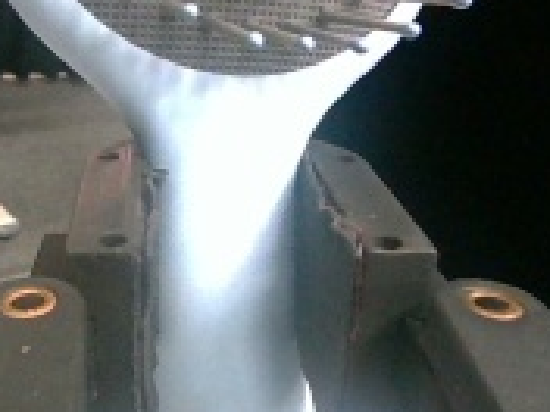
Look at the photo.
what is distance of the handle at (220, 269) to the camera 93 millimeters.
